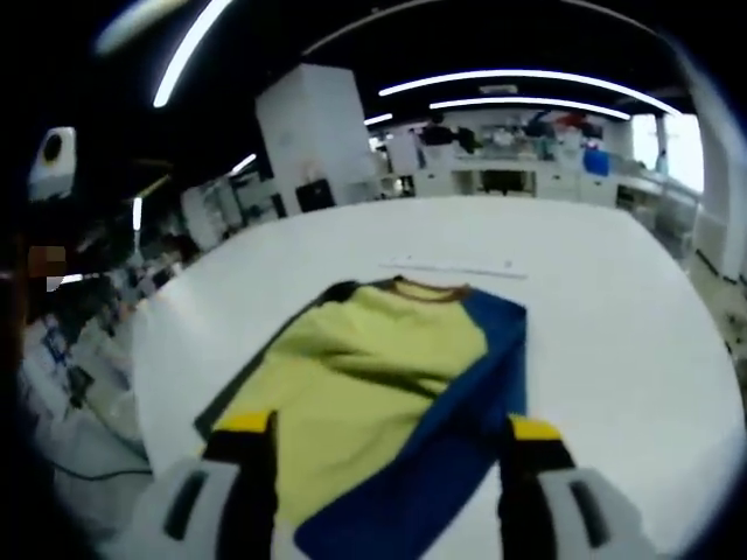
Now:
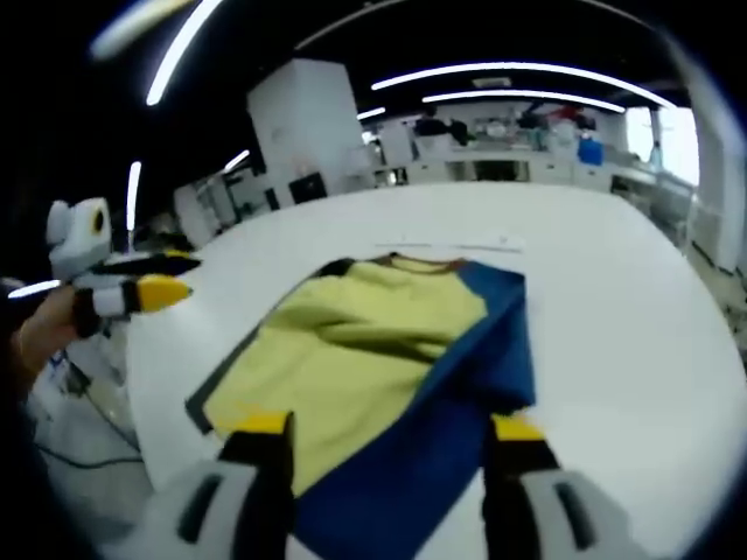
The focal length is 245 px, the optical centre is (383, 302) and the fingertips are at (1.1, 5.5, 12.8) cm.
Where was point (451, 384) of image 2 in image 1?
[450, 421]
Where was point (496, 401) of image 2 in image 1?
[496, 438]
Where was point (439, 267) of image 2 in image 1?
[443, 295]
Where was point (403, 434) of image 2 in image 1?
[403, 467]
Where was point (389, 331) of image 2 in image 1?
[392, 365]
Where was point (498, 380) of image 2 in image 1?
[498, 418]
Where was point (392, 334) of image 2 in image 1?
[395, 368]
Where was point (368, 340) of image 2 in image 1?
[371, 371]
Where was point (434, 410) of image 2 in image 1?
[433, 444]
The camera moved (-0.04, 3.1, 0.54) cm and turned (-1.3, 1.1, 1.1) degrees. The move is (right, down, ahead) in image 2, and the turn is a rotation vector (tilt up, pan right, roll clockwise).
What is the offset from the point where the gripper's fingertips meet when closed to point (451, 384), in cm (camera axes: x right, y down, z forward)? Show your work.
Match in image 1: (450, 421)
Lens distortion: too large to triangulate
Estimated depth ≈ 18.3 cm
Right of the camera ≈ 5.4 cm
Down from the camera ≈ 6.6 cm
From the fingertips = (right, down, depth) − fingertips = (5.4, 6.6, 18.3) − (1.1, 5.5, 12.8) = (4.3, 1.1, 5.5) cm
Between the fingers? no
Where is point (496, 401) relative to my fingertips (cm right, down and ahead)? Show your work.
Match in image 1: (496, 438)
Lens distortion: too large to triangulate
Estimated depth ≈ 16.4 cm
Right of the camera ≈ 8.7 cm
Down from the camera ≈ 7.7 cm
From the fingertips = (right, down, depth) − fingertips = (8.7, 7.7, 16.4) − (1.1, 5.5, 12.8) = (7.6, 2.2, 3.6) cm
Between the fingers? no
